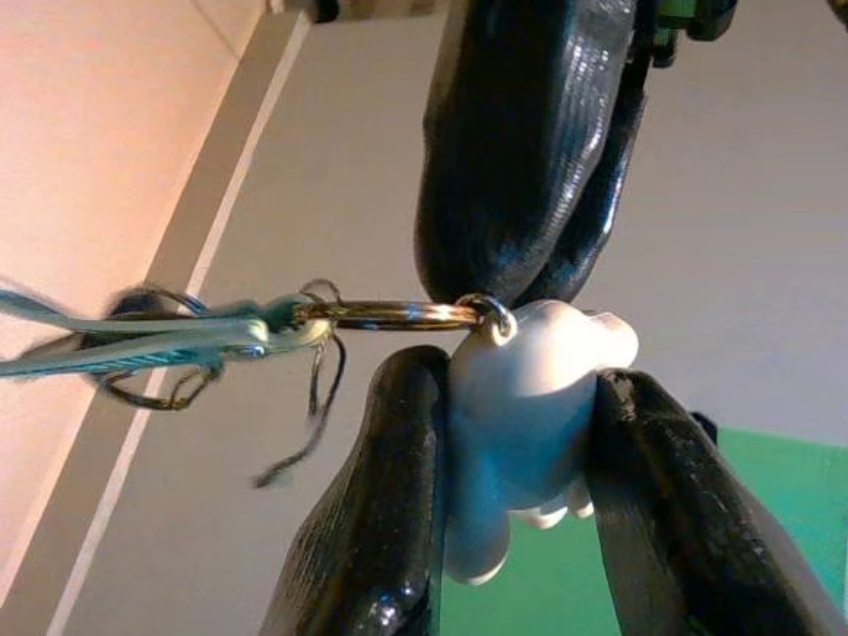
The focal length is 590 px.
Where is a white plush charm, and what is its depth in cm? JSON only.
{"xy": [521, 386], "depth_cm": 8.4}
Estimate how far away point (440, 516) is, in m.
0.069
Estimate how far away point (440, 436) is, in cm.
7.9
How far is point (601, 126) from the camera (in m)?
0.094
